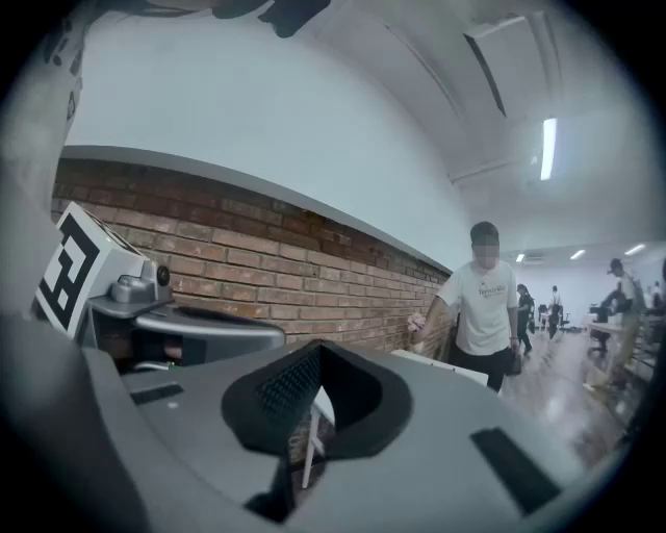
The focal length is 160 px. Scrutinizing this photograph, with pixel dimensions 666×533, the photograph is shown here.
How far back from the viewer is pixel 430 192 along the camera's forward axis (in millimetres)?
1110

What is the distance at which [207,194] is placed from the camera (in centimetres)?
41.3

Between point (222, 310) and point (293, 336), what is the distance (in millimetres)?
279

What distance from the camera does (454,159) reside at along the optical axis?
158.3 cm

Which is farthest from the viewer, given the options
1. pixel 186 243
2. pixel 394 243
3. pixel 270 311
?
pixel 394 243

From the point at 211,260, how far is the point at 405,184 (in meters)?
1.06

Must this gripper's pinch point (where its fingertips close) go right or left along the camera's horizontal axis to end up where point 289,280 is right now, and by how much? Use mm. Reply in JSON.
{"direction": "left", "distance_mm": 133}

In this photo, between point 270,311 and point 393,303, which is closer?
point 270,311

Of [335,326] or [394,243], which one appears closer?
[335,326]

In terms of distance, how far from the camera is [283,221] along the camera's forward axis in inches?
22.30

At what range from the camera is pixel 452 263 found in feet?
4.38

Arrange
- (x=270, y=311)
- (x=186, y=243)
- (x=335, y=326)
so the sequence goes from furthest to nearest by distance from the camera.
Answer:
1. (x=335, y=326)
2. (x=270, y=311)
3. (x=186, y=243)

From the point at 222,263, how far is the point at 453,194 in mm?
2553

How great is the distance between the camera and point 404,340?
3.313 ft

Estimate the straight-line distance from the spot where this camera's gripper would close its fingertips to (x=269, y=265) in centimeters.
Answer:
47.3

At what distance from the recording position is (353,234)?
765 millimetres

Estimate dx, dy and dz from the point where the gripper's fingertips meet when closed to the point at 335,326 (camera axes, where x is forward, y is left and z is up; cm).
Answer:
(57.6, -4.5, -21.7)

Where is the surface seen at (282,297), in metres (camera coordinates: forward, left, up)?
(0.556, 0.163, -0.112)

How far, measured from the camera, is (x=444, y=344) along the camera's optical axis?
62.47 inches

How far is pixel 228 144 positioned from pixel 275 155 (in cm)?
14.5

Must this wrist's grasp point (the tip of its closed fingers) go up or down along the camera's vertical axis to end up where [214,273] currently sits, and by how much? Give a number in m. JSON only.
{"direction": "up", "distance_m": 0.032}

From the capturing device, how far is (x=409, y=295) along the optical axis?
3.456 feet

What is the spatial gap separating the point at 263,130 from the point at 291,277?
0.52 meters

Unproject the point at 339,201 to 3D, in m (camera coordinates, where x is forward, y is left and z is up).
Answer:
(0.551, -0.046, 0.240)

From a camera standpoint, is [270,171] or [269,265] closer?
[270,171]

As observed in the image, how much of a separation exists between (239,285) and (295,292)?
0.20 m

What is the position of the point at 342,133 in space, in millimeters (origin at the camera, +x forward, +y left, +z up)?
(584, -71, 601)
